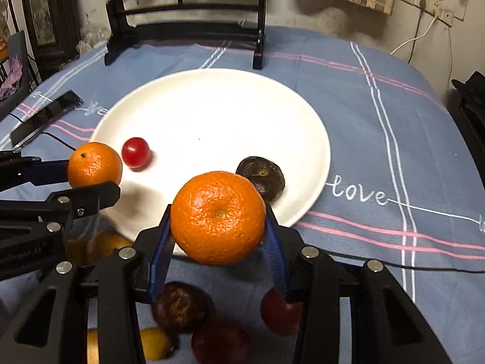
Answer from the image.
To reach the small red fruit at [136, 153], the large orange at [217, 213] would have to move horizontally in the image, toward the left.
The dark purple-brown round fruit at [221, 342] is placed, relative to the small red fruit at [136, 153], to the right in this shot.
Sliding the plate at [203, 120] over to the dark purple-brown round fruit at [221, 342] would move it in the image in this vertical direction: down.
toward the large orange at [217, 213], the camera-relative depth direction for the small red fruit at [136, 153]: closer
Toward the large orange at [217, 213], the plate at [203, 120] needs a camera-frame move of 1.9 cm right, 6.4 cm down and 18.4 cm back.
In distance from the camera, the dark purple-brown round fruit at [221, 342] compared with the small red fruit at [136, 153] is closer.
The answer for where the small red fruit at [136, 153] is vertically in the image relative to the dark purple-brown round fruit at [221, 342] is up.
